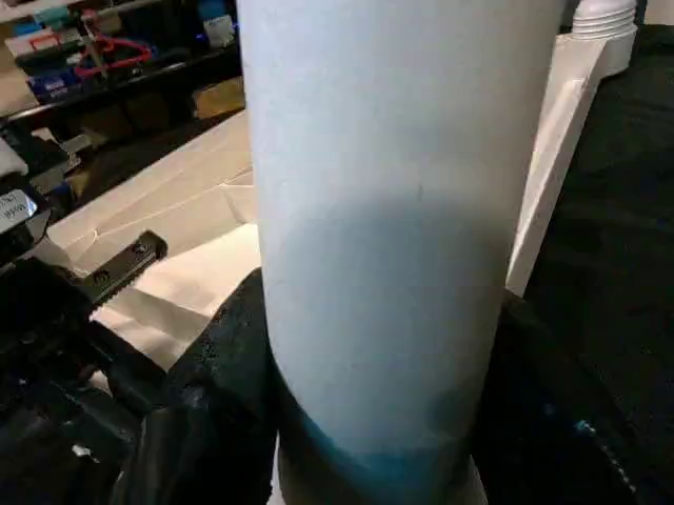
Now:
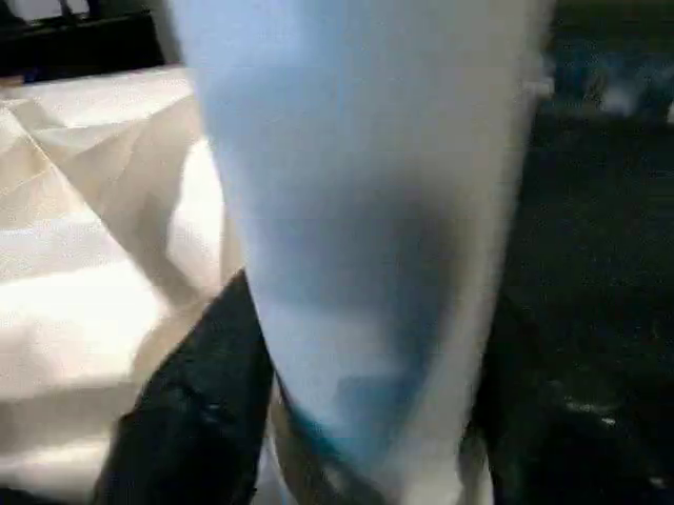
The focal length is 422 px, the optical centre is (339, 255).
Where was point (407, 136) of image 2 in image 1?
out of view
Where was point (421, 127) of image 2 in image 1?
out of view
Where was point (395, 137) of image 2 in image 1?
out of view
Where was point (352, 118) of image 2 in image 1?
out of view
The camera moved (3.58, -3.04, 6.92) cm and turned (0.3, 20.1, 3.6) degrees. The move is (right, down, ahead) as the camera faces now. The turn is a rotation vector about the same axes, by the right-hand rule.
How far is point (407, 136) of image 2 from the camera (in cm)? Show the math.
Match in image 1: out of view, so can't triangulate
Depth ≈ 4.7 cm
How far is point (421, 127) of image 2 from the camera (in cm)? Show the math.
Match in image 1: out of view, so can't triangulate
Depth ≈ 4.7 cm
